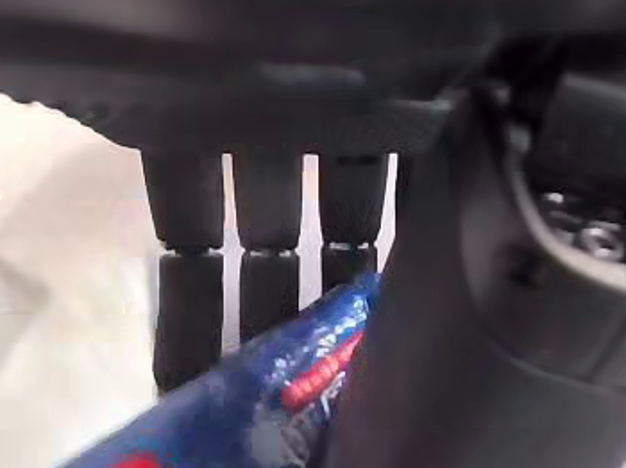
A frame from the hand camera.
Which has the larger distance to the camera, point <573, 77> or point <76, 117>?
Point <76, 117>

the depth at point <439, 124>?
66 mm

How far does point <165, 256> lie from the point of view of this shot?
146 mm

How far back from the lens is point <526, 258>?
47 mm

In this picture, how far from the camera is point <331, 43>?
50 mm

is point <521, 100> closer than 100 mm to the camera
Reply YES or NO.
YES

